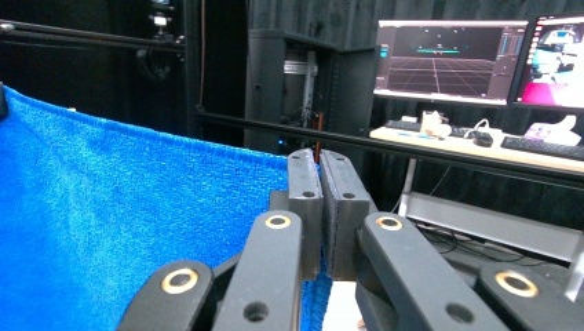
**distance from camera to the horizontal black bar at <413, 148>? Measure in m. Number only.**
0.993

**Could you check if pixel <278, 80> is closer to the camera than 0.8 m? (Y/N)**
N.

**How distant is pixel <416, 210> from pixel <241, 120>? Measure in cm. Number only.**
101.4

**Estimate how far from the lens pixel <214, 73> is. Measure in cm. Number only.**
142.5

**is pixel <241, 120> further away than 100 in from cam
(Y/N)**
N.

